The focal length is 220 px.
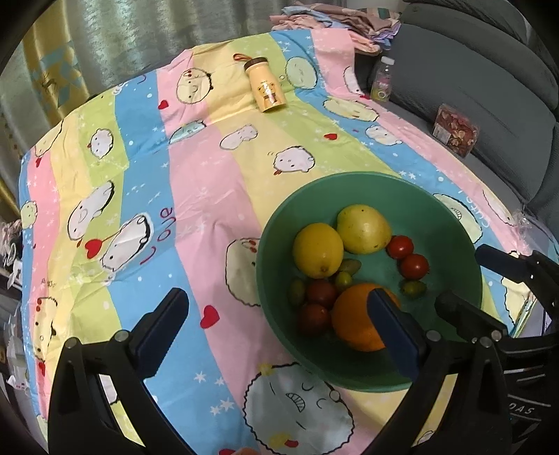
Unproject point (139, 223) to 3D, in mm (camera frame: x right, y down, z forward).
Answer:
(-222, -8, 284)

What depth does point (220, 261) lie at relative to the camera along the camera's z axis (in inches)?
8.98

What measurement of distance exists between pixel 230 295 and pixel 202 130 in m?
0.40

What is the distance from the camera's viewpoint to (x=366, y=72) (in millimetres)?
568

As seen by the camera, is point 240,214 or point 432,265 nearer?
point 432,265

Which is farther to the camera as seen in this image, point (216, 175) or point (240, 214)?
point (216, 175)

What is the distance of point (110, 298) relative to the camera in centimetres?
20.6

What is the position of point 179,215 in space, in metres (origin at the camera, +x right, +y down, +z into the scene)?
(-0.149, -0.019, 0.290)

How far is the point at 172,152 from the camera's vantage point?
0.40 m

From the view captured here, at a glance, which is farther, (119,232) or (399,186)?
(119,232)

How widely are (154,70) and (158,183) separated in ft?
1.12

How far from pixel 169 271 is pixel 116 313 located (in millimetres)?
105

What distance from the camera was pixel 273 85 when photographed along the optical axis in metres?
0.42

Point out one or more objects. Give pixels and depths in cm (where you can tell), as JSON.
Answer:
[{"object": "yellow-green pear-like fruit", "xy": [363, 228], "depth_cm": 21.1}, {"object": "small bottle", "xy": [381, 79], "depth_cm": 49.1}, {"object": "lemon", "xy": [317, 249], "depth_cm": 20.1}, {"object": "yellow flask", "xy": [264, 84], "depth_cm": 41.6}, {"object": "green bowl", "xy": [431, 227], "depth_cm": 20.0}, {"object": "grey sofa", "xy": [489, 88]}]

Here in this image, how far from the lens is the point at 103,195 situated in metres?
0.35

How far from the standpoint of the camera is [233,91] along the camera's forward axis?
450 mm

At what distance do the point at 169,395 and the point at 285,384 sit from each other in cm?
13.6

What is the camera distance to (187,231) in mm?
253
